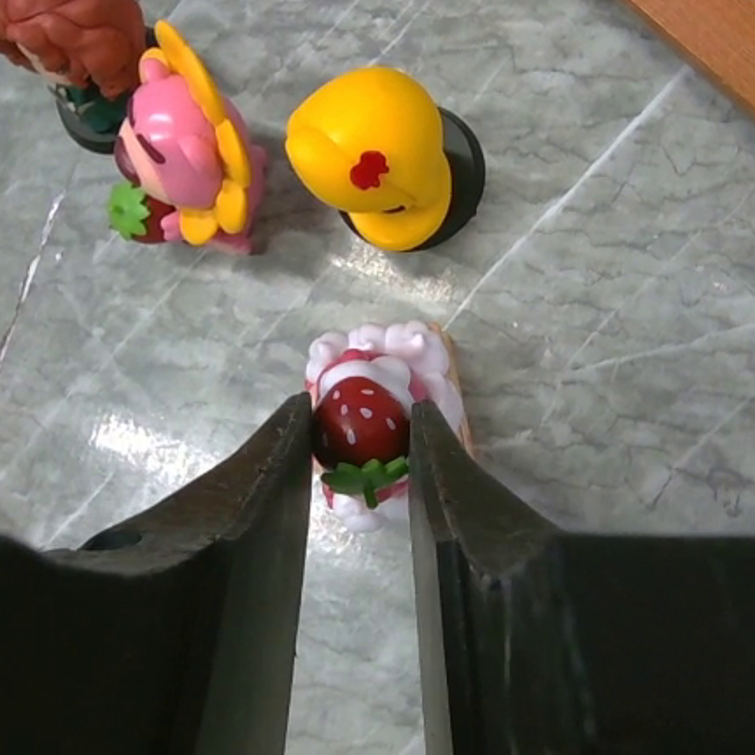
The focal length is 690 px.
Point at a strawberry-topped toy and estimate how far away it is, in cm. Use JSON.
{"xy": [368, 373], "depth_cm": 15.0}
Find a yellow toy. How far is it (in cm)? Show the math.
Position in the image: (373, 149)
Endpoints: (342, 210), (436, 104)
Size in the image = √((436 - 342)² + (210 - 104)²) = 142 px
Physical size ≈ 3.3 cm
Distance from the camera = focal length · physical size / size in the image = 690 · 3.3 / 142 = 16.0 cm
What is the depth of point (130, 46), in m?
0.20
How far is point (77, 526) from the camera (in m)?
0.23
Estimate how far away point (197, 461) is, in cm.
21.9
